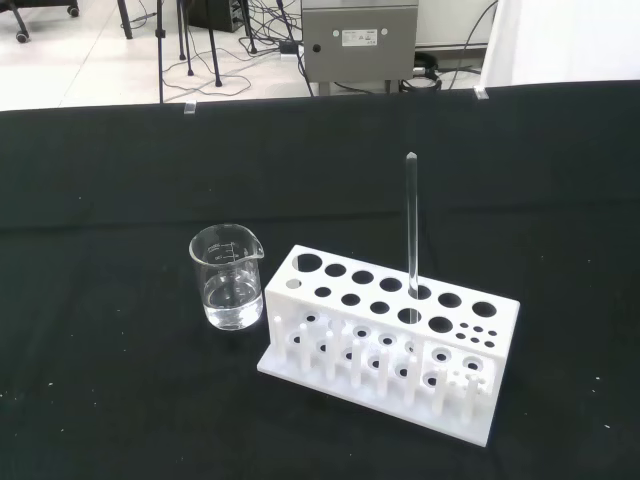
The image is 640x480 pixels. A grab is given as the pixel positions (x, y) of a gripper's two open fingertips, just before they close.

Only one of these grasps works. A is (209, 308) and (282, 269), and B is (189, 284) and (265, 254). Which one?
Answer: B

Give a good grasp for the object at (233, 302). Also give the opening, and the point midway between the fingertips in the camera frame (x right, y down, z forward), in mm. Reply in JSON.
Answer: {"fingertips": [[184, 272], [271, 257]], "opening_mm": 90, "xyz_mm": [-99, 25, 636]}

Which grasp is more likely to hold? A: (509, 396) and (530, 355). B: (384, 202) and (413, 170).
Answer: B

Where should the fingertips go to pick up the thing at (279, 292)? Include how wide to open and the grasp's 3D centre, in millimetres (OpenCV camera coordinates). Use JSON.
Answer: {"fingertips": [[390, 195], [400, 177]], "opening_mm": 26, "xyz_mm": [58, -44, 484]}

